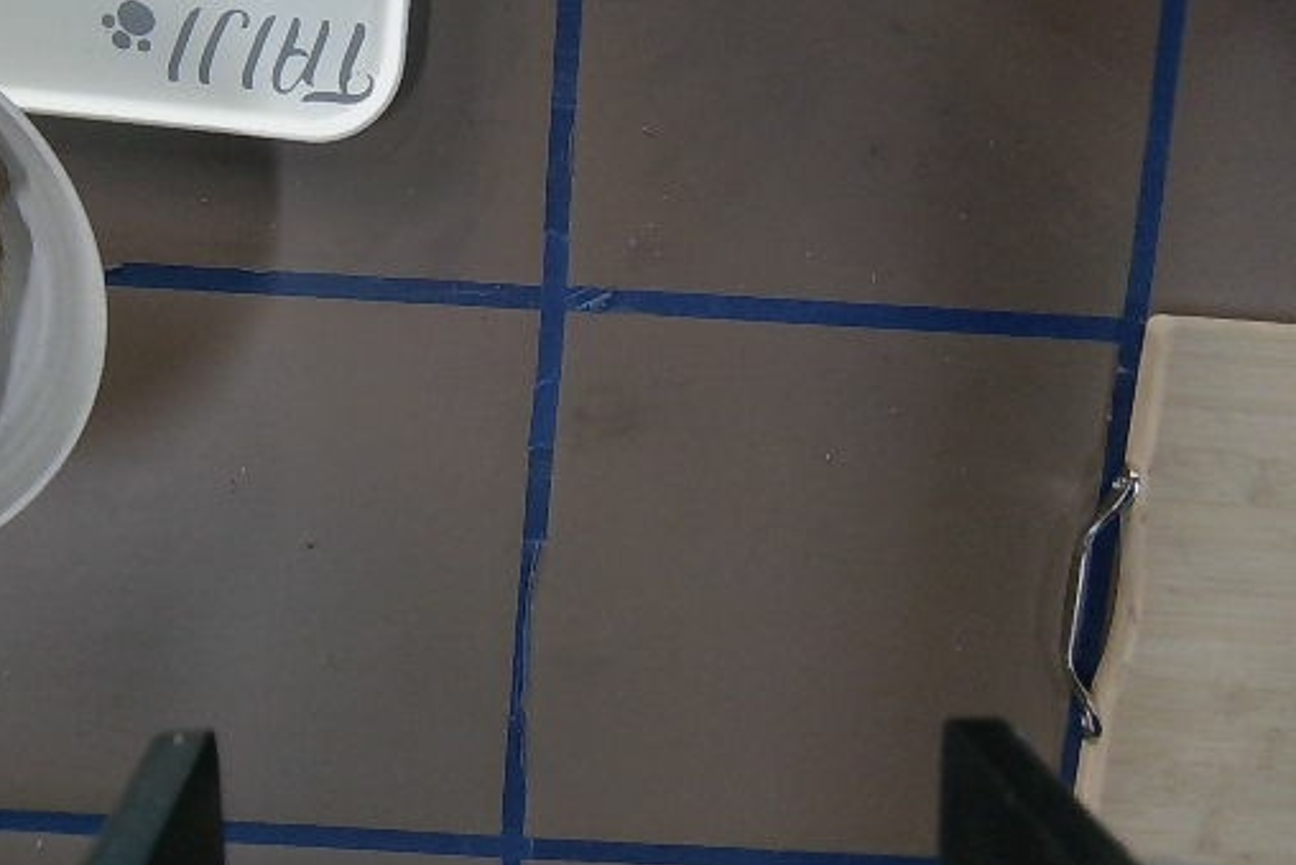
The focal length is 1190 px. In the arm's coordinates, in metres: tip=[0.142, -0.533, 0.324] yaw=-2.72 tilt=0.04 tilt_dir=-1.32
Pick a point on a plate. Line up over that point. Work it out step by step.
Plate: pixel (47, 376)
Where the gripper would land: (511, 409)
Offset right in the image ≈ -0.172 m
Offset up in the image ≈ 0.022 m
Image right, in the arm's axes = (cos(yaw), sin(yaw)) = (cos(-2.72), sin(-2.72)) = (-0.912, -0.409)
Image up, in the arm's axes = (-sin(yaw), cos(yaw)) = (0.409, -0.912)
Move = offset right * image right + offset up * image up = -0.172 * (-0.912, -0.409) + 0.022 * (0.409, -0.912) = (0.166, 0.050) m
Target = tip + move = (0.142, -0.533) + (0.166, 0.050) = (0.308, -0.483) m
Length of the move = sqrt(0.166^2 + 0.050^2) = 0.173 m
Lined up to begin with (within 0.02 m)? 0.173 >= 0.02, so no
